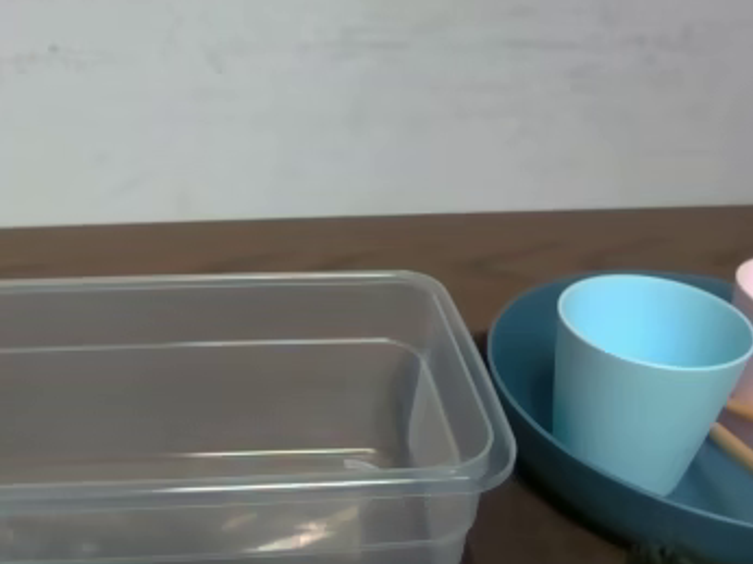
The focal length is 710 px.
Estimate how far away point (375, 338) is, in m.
0.323
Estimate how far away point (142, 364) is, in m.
0.329
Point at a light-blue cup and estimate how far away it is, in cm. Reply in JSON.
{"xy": [656, 340], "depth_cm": 32.4}
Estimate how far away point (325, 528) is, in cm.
21.8
